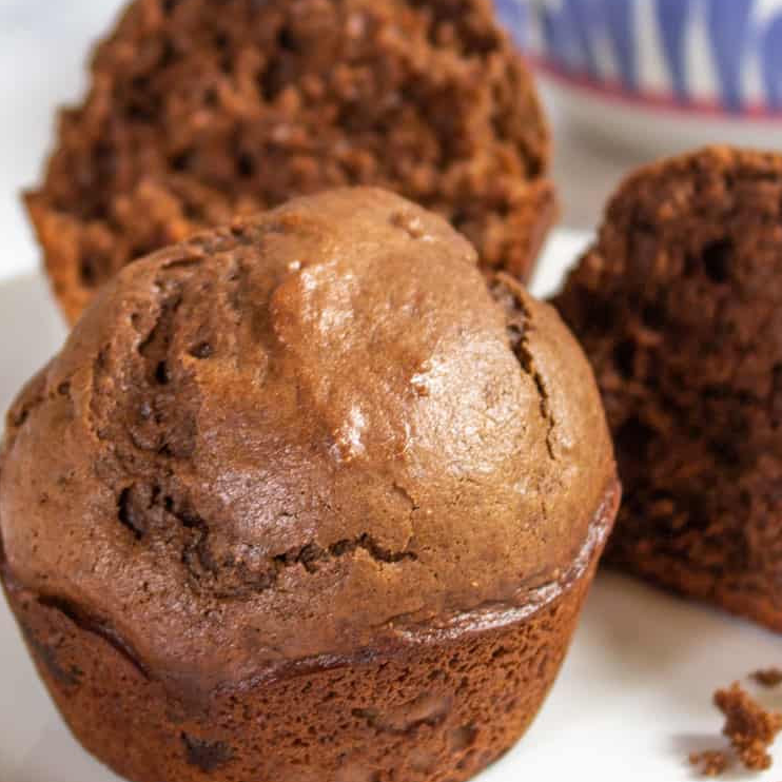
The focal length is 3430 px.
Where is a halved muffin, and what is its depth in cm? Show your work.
Position in the image: (297, 101)
Edge pixels: (55, 143), (525, 63)
Size in the image = sqrt((525 - 55)^2 + (143 - 63)^2) = 477 px
Real size ≈ 6.0 cm
Depth = focal length * real size / size in the image = 3430 * 6.0 / 477 = 43.1 cm
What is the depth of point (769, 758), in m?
0.364
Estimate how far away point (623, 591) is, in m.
0.397
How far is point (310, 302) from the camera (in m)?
0.353
